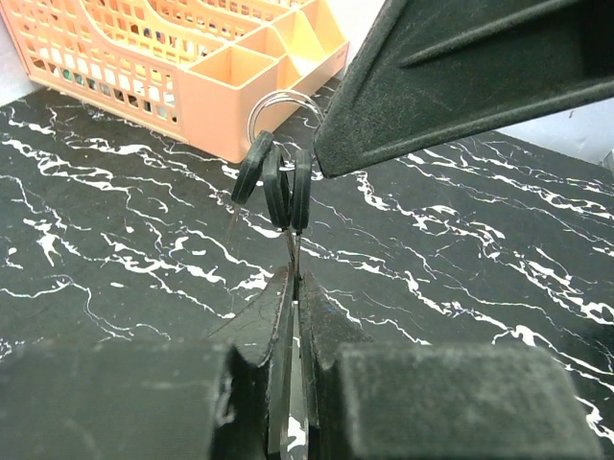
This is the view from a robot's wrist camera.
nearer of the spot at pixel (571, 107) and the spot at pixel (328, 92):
the spot at pixel (571, 107)
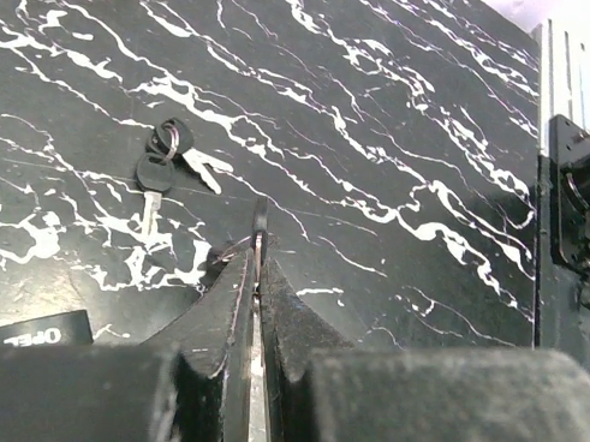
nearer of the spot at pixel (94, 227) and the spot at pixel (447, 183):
the spot at pixel (94, 227)
